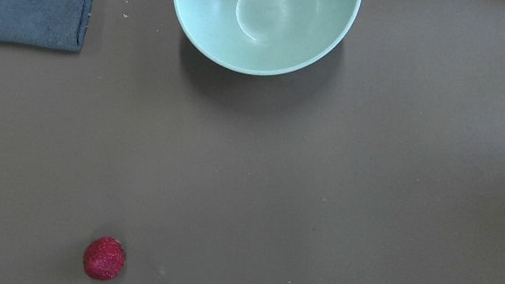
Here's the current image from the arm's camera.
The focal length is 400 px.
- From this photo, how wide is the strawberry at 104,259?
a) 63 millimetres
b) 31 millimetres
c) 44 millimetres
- b) 31 millimetres
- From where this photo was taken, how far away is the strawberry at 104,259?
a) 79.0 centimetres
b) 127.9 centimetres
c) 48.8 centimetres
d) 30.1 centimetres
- d) 30.1 centimetres
